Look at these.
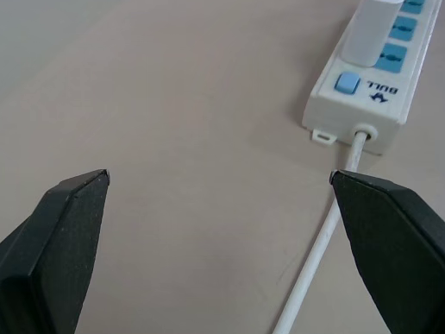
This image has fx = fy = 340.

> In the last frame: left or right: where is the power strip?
Right
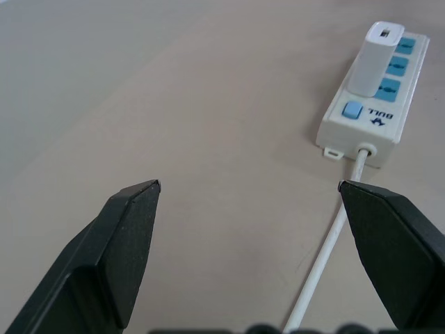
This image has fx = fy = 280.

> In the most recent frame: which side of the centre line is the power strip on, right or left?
Right
